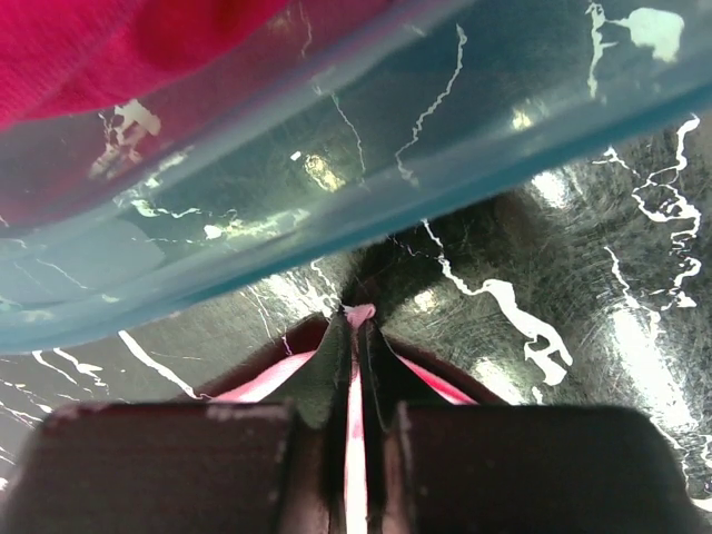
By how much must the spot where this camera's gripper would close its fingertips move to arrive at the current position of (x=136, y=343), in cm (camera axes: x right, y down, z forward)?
(-9.1, 1.0, 3.0)

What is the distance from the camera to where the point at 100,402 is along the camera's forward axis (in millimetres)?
212

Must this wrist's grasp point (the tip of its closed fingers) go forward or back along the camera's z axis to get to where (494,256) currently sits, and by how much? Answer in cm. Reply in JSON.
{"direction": "back", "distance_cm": 2.2}

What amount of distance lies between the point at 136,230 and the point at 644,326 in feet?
0.54

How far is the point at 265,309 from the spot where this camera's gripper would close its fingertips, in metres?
0.03

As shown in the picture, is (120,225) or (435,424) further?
(120,225)

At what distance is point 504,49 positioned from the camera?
0.10 meters

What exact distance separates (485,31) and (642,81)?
1.43 inches

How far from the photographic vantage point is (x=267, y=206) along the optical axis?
129 millimetres

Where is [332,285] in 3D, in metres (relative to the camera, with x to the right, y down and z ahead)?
(-0.009, 0.004, 0.143)

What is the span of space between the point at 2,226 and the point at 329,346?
5.05 inches

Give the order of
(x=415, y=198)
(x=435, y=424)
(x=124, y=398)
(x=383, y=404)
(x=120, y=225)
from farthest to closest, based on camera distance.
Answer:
(x=124, y=398) → (x=120, y=225) → (x=415, y=198) → (x=383, y=404) → (x=435, y=424)

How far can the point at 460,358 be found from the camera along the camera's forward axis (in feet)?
0.50

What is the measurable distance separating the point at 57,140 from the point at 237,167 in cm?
5.5

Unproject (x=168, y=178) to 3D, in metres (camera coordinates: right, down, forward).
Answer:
(-0.057, -0.028, 0.128)

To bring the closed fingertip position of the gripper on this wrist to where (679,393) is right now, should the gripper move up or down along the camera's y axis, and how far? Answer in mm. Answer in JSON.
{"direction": "down", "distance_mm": 22}

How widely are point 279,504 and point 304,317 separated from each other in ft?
0.40

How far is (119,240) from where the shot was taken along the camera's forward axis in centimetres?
14.6

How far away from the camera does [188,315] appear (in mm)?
164

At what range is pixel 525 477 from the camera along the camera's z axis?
31 millimetres

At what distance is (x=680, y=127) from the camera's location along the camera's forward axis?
9.8 centimetres

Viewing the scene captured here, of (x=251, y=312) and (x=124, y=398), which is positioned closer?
(x=251, y=312)

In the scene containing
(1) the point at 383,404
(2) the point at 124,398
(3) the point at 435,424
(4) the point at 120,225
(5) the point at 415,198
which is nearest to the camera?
(3) the point at 435,424

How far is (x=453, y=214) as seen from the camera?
121 millimetres

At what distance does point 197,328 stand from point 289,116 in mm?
94

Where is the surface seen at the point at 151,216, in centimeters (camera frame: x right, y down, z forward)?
(-6.6, -1.8, 13.8)

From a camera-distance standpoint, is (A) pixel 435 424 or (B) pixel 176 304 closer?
(A) pixel 435 424
